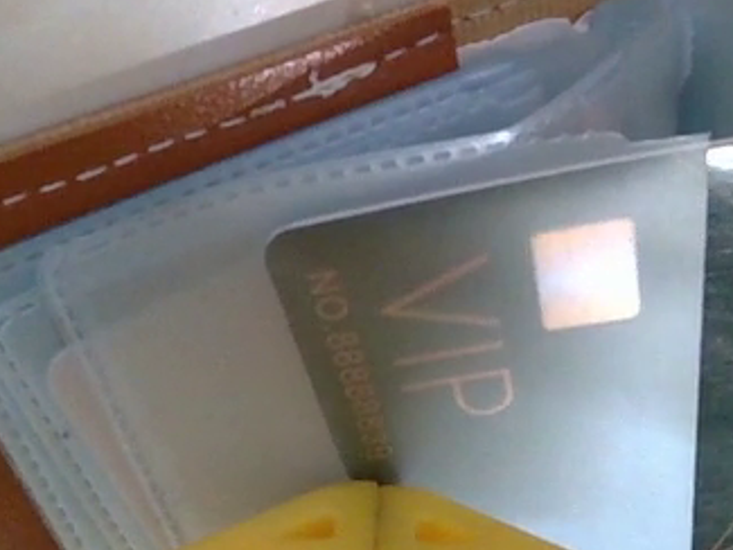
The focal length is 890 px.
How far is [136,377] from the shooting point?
0.243 feet

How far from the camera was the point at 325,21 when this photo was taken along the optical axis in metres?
0.073

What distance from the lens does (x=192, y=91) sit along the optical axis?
0.069 meters

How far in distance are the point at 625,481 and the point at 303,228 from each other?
43 mm

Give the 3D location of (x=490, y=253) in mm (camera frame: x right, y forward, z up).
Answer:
(10, 74, 2)

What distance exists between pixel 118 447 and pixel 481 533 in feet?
0.107

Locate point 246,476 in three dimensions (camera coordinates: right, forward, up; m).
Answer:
(-0.011, 0.084, -0.019)

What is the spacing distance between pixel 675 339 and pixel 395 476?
3.0 centimetres

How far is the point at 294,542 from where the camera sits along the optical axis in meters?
0.080

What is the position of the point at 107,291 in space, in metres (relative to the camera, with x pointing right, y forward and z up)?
(-0.020, 0.070, -0.001)

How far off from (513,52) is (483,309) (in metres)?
0.023

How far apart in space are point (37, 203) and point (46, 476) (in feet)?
0.079

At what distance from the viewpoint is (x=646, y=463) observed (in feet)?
0.288

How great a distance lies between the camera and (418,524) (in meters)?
0.083

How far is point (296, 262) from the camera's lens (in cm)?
7.3

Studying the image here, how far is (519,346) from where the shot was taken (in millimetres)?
79

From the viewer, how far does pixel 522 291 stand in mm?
76
